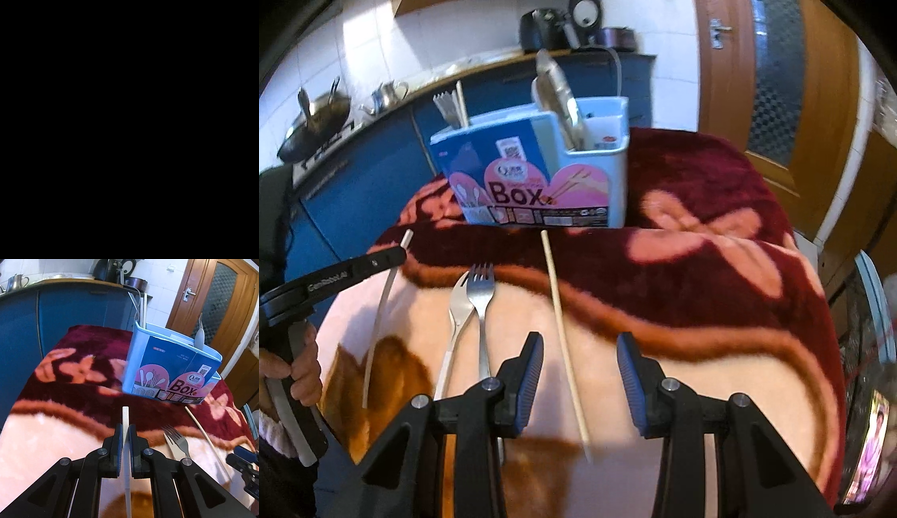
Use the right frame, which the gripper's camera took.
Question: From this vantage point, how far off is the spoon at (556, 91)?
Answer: 7.0 in

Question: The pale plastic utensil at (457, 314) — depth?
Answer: 6.9 in

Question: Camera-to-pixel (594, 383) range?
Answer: 5.3 in

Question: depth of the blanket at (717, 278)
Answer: 6.6 in

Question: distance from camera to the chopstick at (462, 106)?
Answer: 8.1 in

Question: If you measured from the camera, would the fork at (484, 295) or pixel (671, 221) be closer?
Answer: the fork at (484, 295)

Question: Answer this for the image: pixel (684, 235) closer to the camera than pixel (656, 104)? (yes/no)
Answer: yes

